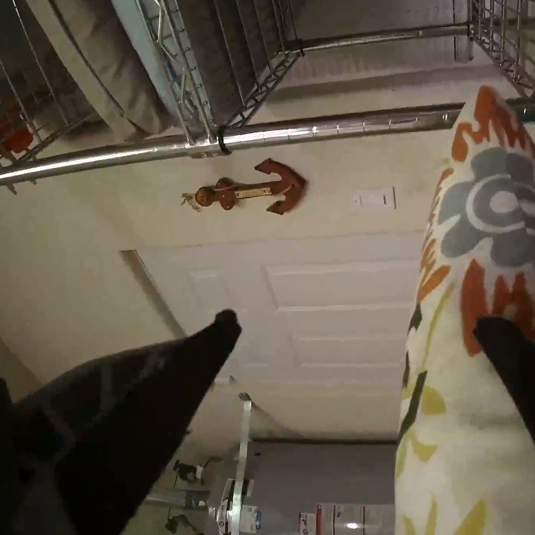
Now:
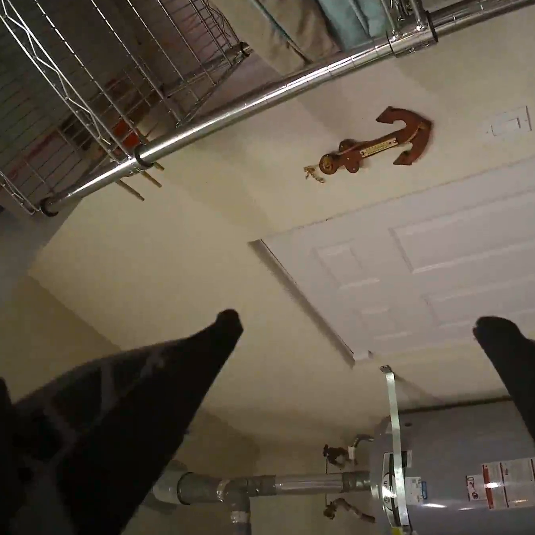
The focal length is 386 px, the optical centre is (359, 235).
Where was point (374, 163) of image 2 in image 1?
[248, 205]
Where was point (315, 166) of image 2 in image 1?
[192, 195]
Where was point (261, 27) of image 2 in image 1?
[98, 95]
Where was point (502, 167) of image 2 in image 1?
[367, 234]
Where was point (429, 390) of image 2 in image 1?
[284, 423]
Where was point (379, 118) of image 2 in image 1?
[257, 167]
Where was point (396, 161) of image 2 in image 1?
[269, 208]
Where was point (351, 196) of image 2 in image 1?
[224, 230]
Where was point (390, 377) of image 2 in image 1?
[247, 404]
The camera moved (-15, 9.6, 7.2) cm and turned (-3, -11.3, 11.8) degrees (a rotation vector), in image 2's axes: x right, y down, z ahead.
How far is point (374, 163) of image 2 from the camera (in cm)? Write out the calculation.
In image 1: (248, 205)
Lens distortion: small
Corrected for the turn = (248, 205) rotated by (3, 11.3, -11.8) degrees = (321, 201)
Shift in x = 321 - 374 = -53 px
Pixels from centre = 321 - 359 = -38 px
Depth = (focal length * move right - pixels from centre * move ahead) / shift = (386 * (-15) - (-38) * 7.2) / (-53) = (-5790 - (-273.6)) / (-53) = -5516.4 / (-53) = 104.1 cm
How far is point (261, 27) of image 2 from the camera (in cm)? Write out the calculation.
In image 1: (98, 95)
Lens distortion: too large to triangulate
Estimated depth ≈ 41.1 cm
